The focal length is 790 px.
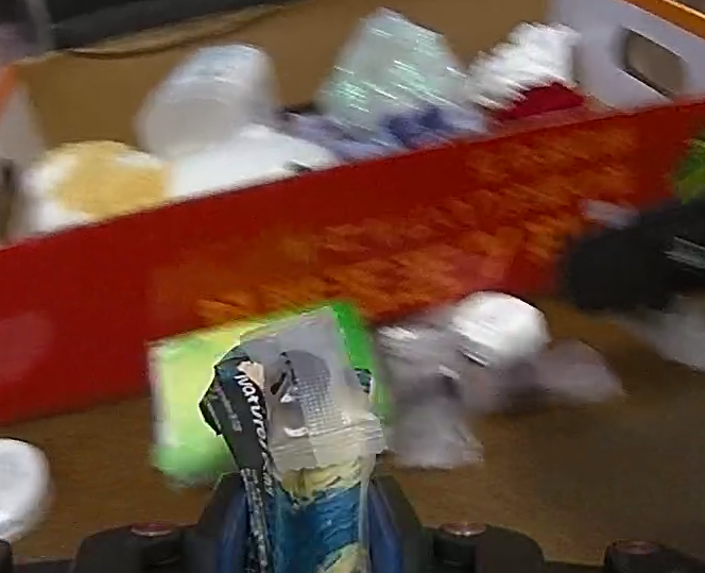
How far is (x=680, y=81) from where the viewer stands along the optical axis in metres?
0.350

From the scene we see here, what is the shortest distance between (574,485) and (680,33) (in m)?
0.236

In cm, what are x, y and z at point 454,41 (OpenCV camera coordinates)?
(6.2, -14.5, 45.6)

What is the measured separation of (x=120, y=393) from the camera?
262 mm

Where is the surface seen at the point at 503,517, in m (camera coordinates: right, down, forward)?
(0.041, 0.062, 0.206)

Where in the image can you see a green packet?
(201, 406)

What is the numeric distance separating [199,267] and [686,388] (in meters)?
0.159

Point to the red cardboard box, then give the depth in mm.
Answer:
[317, 268], 252 mm

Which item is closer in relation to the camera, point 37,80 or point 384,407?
point 384,407

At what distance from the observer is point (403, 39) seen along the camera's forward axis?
1.208ft

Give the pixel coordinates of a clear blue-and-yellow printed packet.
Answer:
[307, 523]

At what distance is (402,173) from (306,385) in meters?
0.107

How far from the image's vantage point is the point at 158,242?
233 mm

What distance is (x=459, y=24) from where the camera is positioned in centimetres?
45.1

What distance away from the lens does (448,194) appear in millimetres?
248

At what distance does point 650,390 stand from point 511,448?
0.051 meters

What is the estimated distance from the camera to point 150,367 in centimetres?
25.8

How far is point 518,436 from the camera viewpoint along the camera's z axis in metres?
0.230

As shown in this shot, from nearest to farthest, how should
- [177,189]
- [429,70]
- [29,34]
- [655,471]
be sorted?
[655,471] < [177,189] < [429,70] < [29,34]
